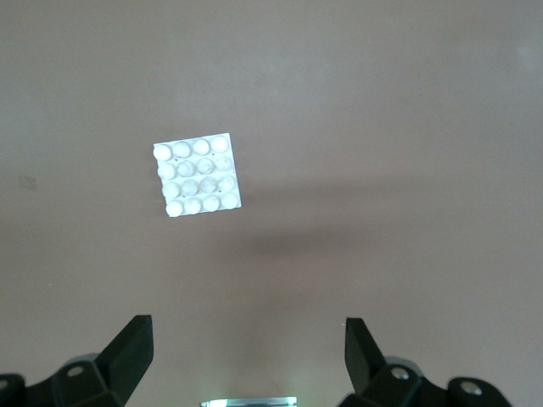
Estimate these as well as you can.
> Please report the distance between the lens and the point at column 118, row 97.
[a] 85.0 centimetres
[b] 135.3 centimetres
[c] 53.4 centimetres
[c]
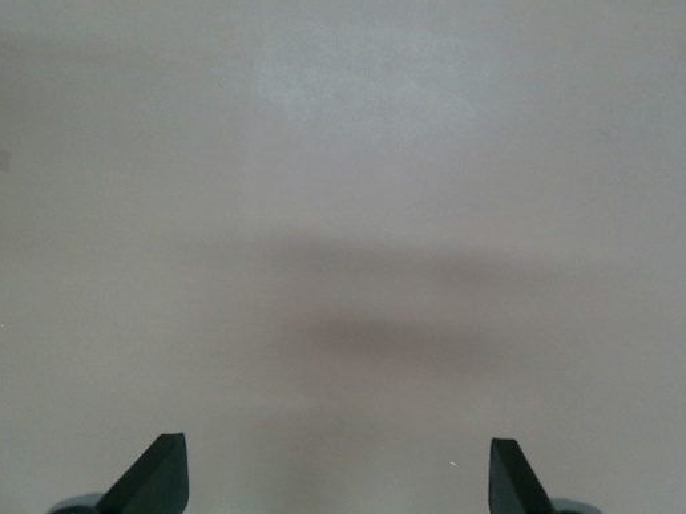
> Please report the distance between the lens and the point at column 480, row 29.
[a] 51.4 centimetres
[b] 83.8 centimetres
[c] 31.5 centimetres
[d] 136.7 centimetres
[a]
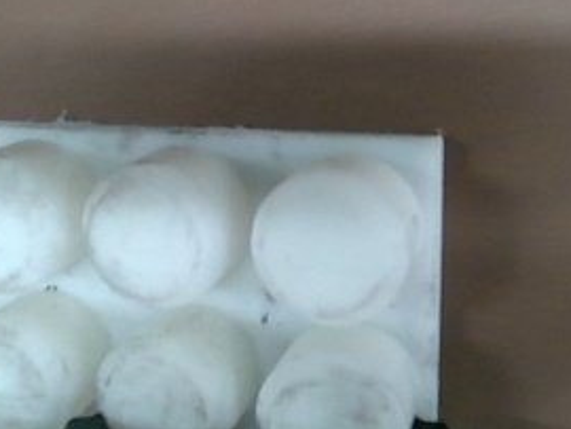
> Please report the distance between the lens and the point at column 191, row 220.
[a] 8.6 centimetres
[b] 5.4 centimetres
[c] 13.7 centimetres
[c]
